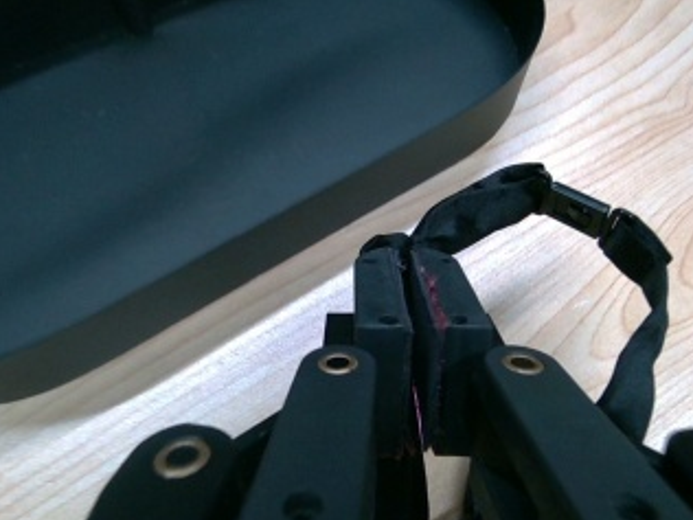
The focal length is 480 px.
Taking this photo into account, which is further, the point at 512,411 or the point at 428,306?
the point at 428,306

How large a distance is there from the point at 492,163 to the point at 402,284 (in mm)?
110

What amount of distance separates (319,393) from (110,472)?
10.3 centimetres

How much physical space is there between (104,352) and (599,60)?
23.1 centimetres

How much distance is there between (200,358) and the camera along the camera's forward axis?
150 mm

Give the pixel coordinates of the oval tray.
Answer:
[165,163]

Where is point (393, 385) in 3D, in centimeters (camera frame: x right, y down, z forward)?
(0.8, 2.1, 7.9)

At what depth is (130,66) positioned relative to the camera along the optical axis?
0.691 feet

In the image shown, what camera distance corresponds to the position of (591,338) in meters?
0.149

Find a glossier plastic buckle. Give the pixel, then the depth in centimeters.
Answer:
[591, 218], 12.9 centimeters

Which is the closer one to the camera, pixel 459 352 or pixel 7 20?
pixel 459 352

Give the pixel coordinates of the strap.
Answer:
(505,200)

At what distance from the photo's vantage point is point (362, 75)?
0.677 ft

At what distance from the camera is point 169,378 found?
147mm

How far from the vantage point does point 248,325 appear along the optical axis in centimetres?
15.5

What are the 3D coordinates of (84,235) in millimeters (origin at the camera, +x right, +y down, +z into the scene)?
(-93, -9, 170)

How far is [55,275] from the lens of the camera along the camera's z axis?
0.533 feet

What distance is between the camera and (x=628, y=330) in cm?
15.0

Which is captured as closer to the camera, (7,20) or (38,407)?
(38,407)

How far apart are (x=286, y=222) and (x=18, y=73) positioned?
0.156 metres
